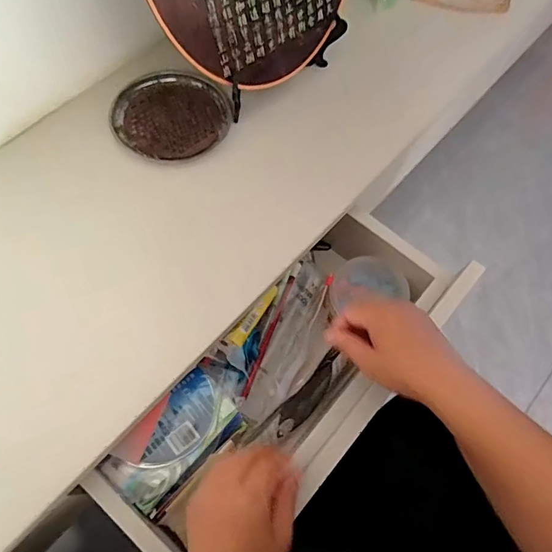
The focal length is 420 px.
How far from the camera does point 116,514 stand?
1.246ft

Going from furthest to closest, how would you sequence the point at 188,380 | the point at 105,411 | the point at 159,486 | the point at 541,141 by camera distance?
the point at 541,141 > the point at 105,411 > the point at 188,380 > the point at 159,486

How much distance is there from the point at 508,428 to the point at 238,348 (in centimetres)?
30.2

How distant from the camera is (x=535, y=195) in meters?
1.264

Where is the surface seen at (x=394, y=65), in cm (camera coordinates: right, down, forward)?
(20.6, -36.6, 79.2)

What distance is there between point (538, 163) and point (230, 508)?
1.387m

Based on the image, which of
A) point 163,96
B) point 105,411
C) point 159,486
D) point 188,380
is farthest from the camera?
point 163,96

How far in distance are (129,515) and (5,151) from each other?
435 mm

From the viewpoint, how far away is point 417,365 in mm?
351

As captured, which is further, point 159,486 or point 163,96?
point 163,96

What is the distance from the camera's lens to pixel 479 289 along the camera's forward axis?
1.037 m

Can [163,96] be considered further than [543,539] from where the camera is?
Yes

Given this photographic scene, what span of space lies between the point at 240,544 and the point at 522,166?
1.355 meters

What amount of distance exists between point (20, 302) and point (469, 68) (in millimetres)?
874

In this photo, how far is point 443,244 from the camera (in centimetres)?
110.0

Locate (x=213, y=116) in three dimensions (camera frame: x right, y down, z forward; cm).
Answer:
(-8.4, -20.7, 57.1)

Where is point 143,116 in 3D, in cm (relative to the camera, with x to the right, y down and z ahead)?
(-17.4, -20.5, 56.0)

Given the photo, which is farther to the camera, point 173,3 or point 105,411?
point 105,411

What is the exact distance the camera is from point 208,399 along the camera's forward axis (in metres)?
0.461

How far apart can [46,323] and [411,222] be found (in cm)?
91.0

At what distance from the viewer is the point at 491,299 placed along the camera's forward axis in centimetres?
104.2

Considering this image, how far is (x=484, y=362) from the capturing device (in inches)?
37.69

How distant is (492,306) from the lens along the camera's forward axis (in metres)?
1.027
